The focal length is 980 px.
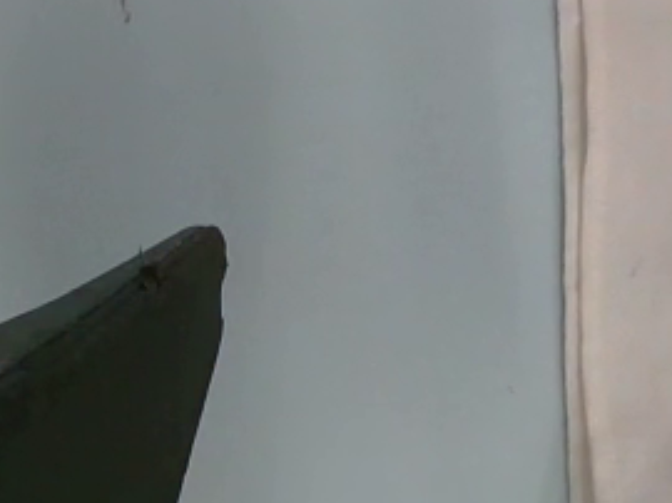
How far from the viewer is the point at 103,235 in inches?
12.43

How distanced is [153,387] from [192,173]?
19.4 centimetres

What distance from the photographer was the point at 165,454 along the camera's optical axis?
0.439 feet

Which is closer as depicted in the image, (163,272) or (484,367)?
(163,272)

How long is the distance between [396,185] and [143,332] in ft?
0.662

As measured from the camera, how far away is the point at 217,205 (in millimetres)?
317

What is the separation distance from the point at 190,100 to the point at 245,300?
2.55 inches

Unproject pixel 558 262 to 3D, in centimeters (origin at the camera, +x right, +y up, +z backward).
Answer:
(7.4, -0.4, -32.1)

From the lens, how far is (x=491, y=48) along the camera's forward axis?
12.57 inches

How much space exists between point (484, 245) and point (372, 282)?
38 millimetres

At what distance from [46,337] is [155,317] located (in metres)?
0.023

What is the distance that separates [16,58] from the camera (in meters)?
0.314

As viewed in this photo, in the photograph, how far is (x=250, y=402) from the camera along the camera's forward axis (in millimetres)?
318

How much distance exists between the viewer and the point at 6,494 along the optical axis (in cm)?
9.5

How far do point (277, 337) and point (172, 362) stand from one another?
0.183 meters

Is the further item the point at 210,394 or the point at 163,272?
the point at 210,394

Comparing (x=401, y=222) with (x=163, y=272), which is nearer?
(x=163, y=272)

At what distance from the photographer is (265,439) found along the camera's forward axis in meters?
0.318

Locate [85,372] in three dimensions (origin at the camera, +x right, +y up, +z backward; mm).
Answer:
(-25, -12, -109)

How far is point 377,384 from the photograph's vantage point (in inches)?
12.57

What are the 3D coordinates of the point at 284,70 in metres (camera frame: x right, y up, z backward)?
(-0.016, 0.058, -0.317)
